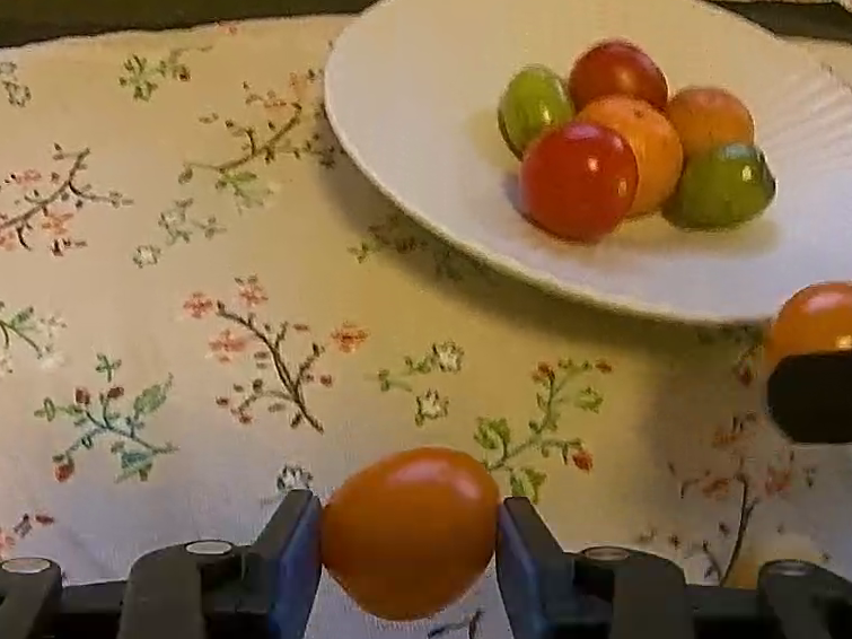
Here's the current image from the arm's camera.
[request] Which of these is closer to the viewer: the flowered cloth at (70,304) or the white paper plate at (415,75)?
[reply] The flowered cloth.
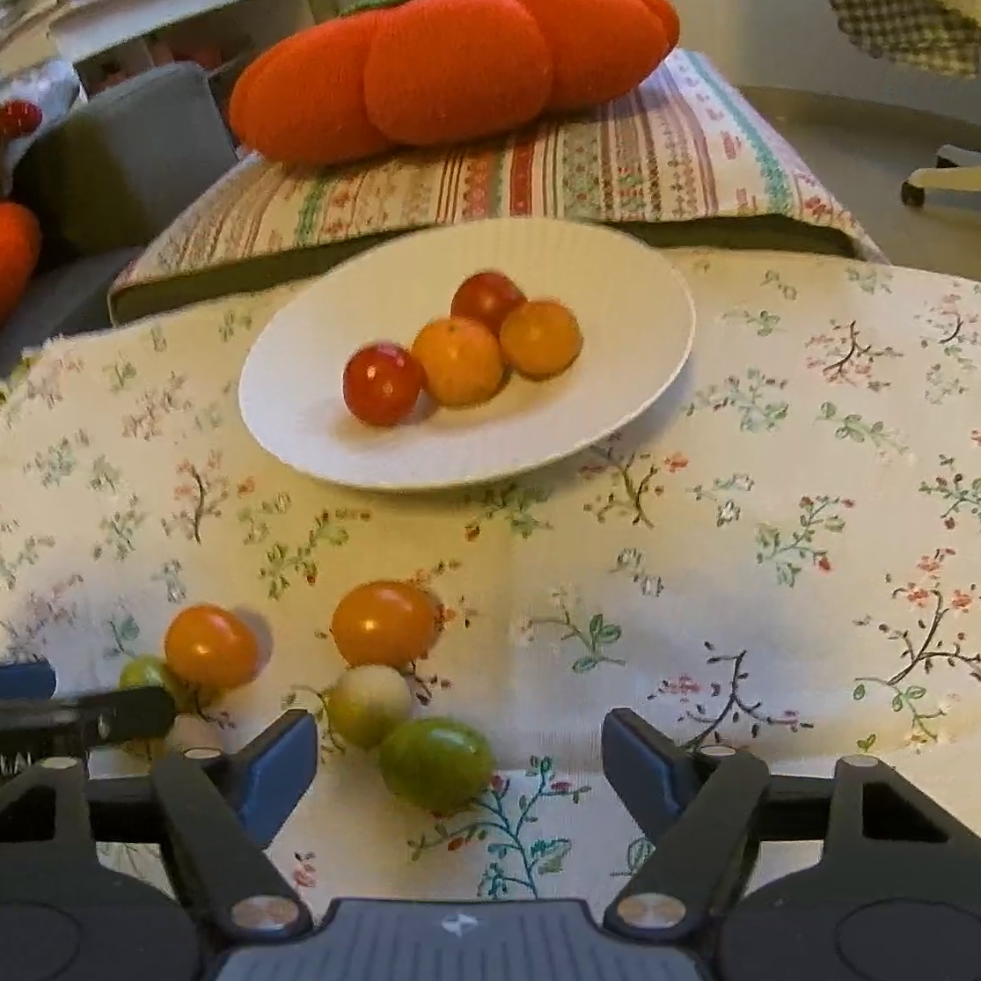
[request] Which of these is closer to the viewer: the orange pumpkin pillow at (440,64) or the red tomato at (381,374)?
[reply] The red tomato.
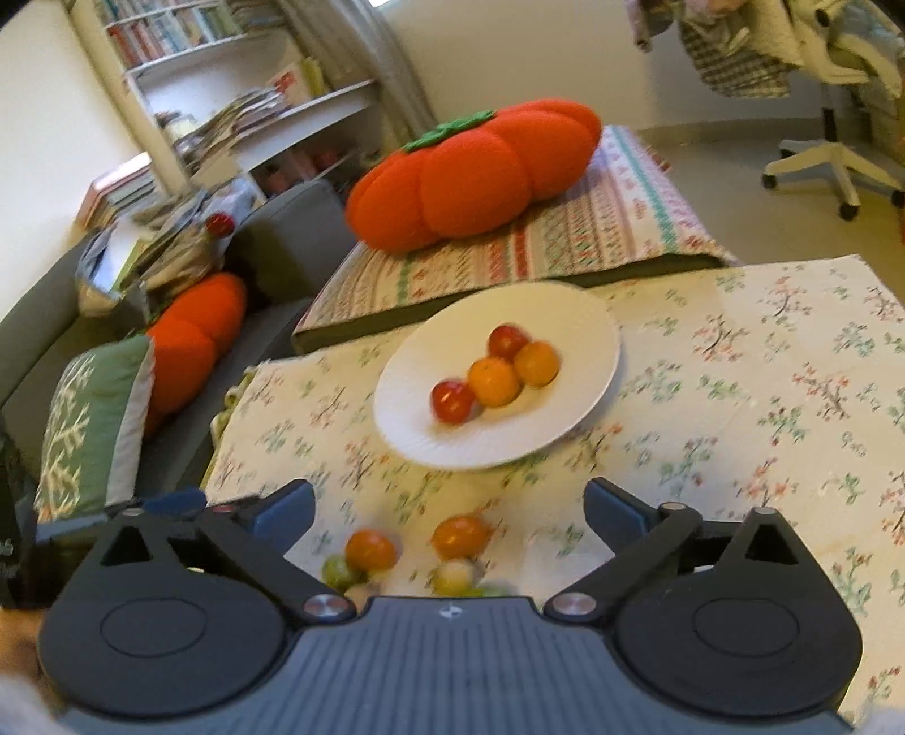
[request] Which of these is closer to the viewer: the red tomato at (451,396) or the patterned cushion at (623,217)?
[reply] The red tomato.
